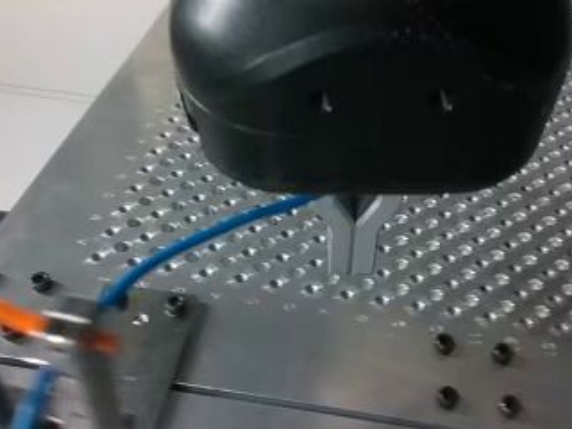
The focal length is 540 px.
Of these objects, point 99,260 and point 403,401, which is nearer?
point 403,401

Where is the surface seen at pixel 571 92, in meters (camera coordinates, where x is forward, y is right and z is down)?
(0.494, 0.262, -0.113)

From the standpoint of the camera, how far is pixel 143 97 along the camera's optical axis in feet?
1.418

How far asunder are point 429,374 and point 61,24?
1.480 m

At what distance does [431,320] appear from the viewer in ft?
0.958

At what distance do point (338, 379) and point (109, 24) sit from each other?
1.394m

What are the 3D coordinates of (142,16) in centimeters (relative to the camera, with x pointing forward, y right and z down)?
(141.7, -36.5, -50.2)

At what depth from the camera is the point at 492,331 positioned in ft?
0.951

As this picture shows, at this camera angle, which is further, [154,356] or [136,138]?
[136,138]

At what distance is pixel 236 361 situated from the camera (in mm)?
266

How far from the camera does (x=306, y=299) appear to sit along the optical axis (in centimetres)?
29.7

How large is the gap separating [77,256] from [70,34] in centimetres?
135.2

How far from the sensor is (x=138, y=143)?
38.8 centimetres

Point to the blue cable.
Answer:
(193,240)

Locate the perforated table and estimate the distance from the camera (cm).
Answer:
(551, 260), 33.3 cm

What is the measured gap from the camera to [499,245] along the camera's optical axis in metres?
0.338

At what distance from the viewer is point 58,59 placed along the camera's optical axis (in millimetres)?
1542

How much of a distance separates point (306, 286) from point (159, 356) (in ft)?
0.287

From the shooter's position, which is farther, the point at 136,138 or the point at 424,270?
the point at 136,138
